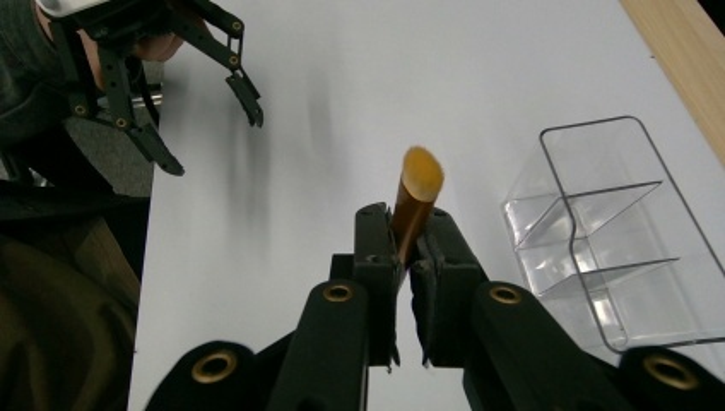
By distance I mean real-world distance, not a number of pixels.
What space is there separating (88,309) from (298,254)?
25.6cm

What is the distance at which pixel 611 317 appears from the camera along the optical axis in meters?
0.269

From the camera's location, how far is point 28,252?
394 mm

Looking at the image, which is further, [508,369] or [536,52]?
[536,52]

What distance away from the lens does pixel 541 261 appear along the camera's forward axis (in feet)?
0.844

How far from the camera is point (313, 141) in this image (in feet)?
1.195

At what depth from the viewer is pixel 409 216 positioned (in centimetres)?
8.5

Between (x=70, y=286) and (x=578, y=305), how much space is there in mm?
473

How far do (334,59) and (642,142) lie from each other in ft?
0.971

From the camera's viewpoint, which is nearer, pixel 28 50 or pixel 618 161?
pixel 618 161

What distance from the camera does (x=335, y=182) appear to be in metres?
0.343

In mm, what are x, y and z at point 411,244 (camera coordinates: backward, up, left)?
(-93, -9, -12)

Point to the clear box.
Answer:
(616, 232)

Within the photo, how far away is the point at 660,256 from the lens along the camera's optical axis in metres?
0.221

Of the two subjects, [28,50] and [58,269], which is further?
[58,269]

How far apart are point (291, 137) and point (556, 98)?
0.855 ft

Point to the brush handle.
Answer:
(416, 201)

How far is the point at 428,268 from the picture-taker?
82mm

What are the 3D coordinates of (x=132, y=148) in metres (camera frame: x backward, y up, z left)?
(-1.247, 0.195, 0.776)
